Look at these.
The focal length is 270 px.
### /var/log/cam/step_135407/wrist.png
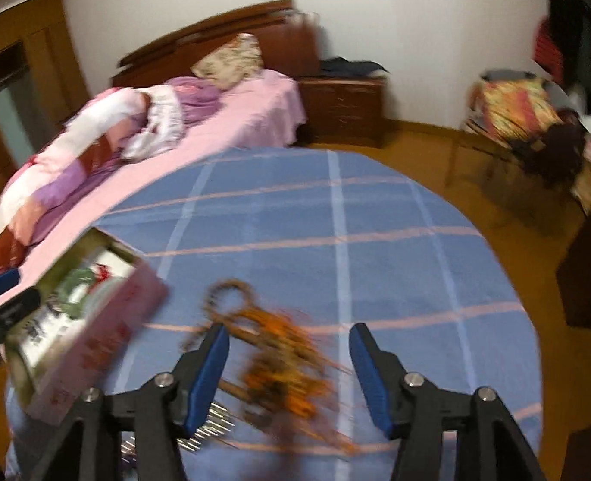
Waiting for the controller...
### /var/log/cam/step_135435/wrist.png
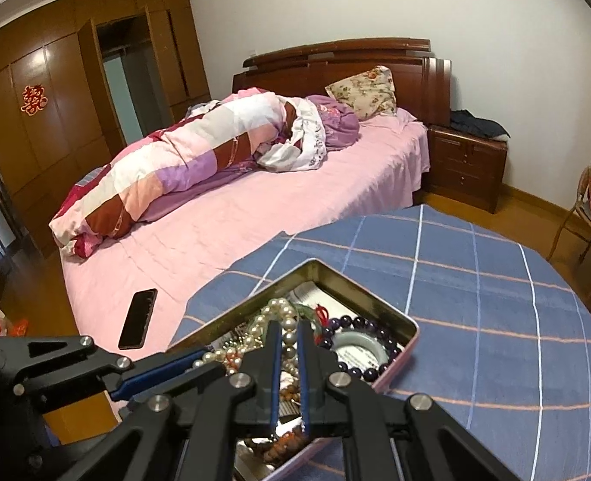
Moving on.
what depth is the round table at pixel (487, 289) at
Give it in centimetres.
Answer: ~26.5 cm.
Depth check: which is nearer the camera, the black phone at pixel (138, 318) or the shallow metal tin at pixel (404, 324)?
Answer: The shallow metal tin.
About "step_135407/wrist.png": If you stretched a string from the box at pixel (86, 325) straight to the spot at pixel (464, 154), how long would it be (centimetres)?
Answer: ~201.4 cm.
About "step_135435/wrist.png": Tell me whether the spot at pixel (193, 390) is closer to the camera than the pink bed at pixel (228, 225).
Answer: Yes.
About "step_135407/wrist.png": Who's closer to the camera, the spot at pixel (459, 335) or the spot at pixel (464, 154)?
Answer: The spot at pixel (459, 335).
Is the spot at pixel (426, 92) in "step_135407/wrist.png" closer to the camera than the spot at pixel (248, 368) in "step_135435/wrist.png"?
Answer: No.
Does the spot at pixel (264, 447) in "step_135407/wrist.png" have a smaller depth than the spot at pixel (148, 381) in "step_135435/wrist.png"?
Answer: No.
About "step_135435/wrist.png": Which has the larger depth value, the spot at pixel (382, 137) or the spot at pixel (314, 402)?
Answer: The spot at pixel (382, 137).
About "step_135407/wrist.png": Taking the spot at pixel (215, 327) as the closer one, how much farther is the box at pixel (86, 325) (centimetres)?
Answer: ~5.9 cm.
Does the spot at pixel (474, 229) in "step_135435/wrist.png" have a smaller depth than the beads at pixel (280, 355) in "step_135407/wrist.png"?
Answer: No.
